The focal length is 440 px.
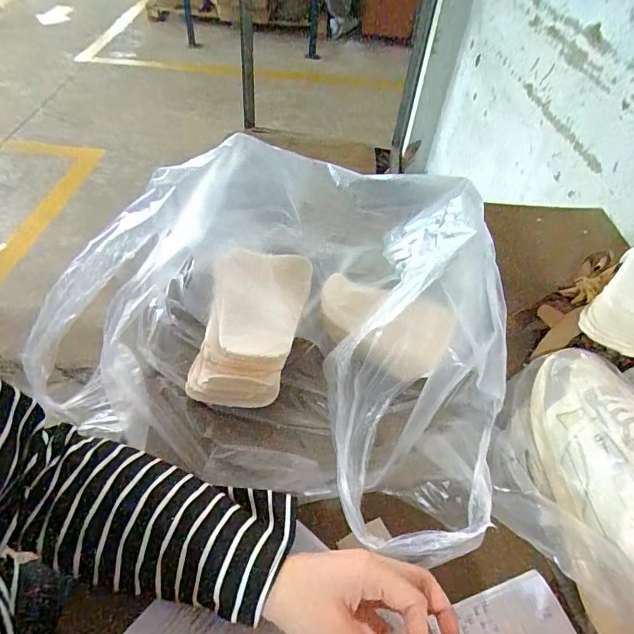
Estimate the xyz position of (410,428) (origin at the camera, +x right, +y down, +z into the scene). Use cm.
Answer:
(8.7, 10.3, 40.6)

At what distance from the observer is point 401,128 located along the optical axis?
5.919ft

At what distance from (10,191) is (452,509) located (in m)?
1.979

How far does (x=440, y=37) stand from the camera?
54.09 inches

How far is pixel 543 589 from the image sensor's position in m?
0.371

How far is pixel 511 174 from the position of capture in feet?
3.539

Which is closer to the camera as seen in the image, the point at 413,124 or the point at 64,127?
the point at 413,124

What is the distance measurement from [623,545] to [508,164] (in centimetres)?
98.3

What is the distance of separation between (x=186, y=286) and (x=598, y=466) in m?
0.476

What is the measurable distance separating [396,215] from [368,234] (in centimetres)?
4.4

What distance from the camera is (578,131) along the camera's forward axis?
2.740 feet

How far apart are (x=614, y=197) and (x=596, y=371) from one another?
1.475 feet

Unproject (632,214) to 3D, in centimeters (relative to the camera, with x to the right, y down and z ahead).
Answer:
(51.6, -16.7, 71.6)

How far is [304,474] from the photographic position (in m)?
0.406

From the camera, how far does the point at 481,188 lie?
124.3 centimetres

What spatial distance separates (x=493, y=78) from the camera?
1191mm

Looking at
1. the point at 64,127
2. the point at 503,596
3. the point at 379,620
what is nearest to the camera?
the point at 379,620

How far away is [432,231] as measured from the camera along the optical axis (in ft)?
1.620

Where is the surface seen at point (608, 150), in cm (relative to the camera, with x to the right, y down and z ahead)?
(50.0, -28.5, 75.2)

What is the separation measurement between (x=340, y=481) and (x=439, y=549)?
9.1 cm

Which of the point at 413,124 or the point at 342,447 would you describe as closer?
the point at 342,447

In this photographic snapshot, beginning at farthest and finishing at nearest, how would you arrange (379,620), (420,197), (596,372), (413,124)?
1. (413,124)
2. (420,197)
3. (596,372)
4. (379,620)

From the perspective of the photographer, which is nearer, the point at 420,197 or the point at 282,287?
the point at 282,287
